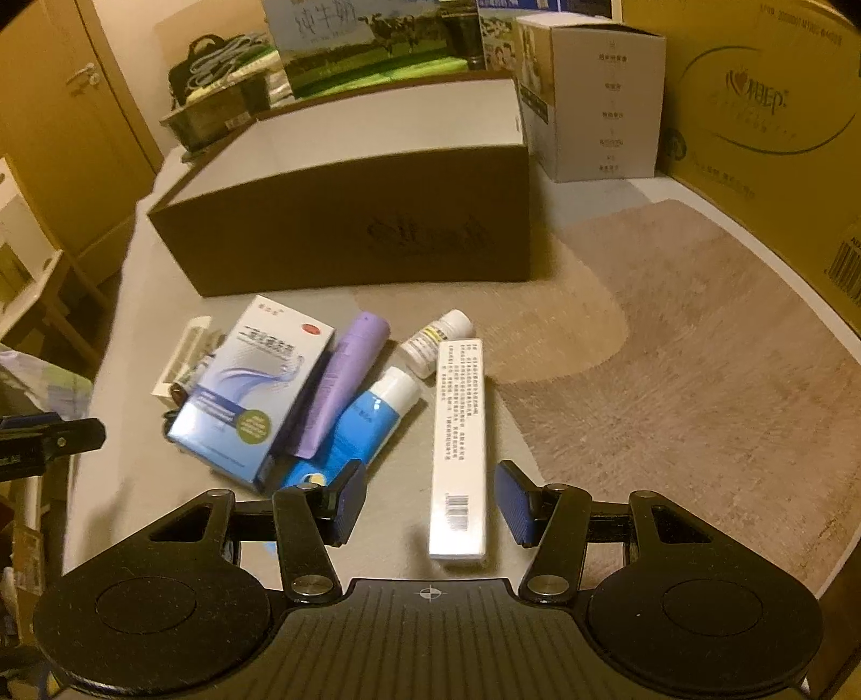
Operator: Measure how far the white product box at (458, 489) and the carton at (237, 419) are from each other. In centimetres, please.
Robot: about 13.8 cm
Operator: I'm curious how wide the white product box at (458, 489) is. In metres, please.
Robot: about 0.026 m
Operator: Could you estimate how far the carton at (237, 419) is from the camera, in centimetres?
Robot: about 22.4 cm
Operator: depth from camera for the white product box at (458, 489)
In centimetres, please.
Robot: about 18.8 cm
